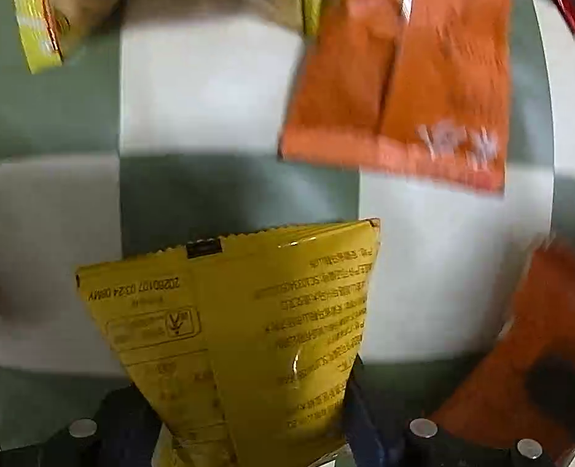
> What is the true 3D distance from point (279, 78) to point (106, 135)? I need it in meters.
0.056m.
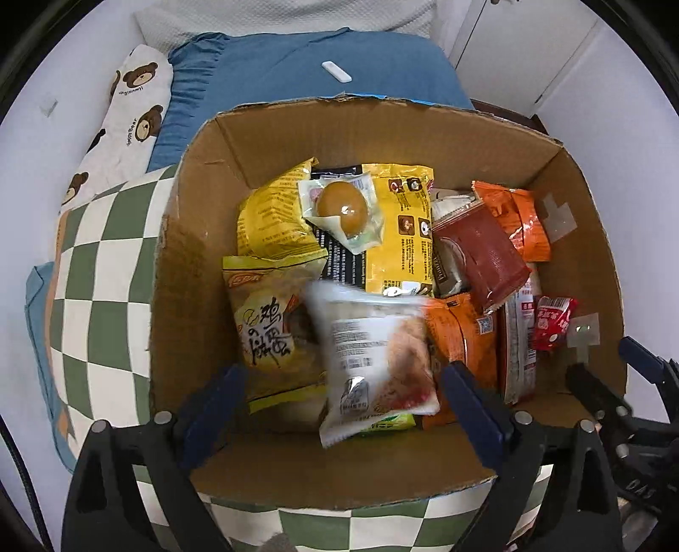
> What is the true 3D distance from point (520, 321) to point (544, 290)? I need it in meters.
0.073m.
